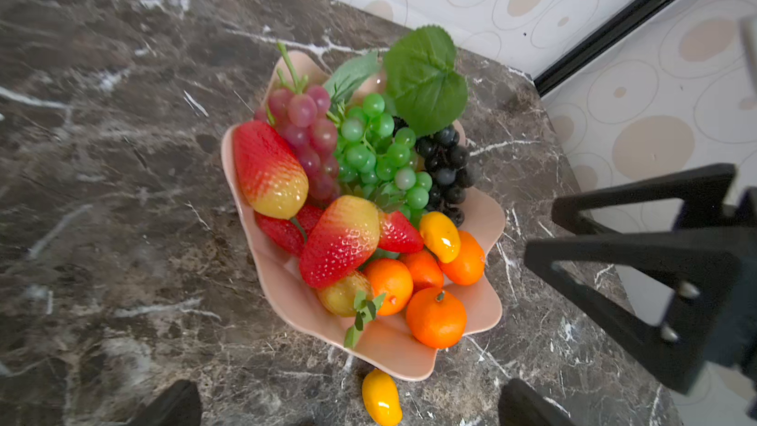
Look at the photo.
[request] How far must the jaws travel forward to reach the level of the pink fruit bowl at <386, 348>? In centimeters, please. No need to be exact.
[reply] 9
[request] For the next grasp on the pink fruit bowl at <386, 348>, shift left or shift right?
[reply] right
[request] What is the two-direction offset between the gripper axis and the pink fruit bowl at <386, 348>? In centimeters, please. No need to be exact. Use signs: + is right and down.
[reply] (3, 8)
